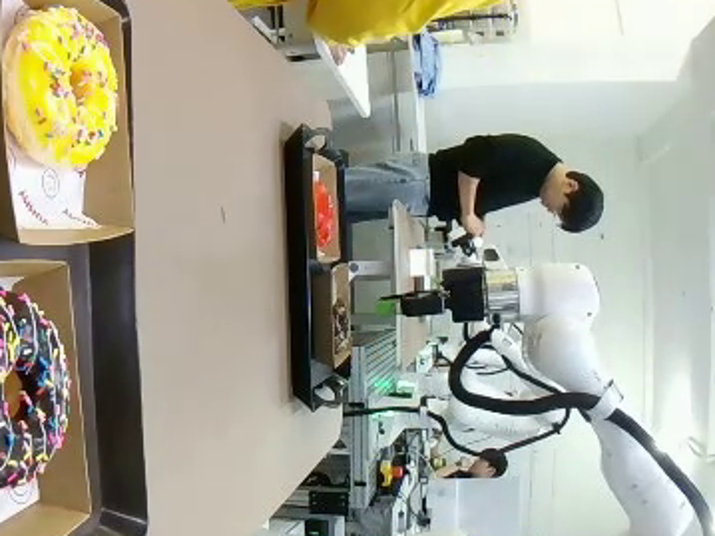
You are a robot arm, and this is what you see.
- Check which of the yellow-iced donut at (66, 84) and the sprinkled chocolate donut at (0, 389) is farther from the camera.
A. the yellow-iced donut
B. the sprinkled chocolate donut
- A
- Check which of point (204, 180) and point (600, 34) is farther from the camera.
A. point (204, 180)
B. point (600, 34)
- B
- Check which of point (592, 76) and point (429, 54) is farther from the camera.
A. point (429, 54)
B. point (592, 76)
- B
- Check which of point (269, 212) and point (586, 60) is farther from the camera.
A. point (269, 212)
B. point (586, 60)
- B
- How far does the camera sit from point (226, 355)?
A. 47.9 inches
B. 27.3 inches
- B
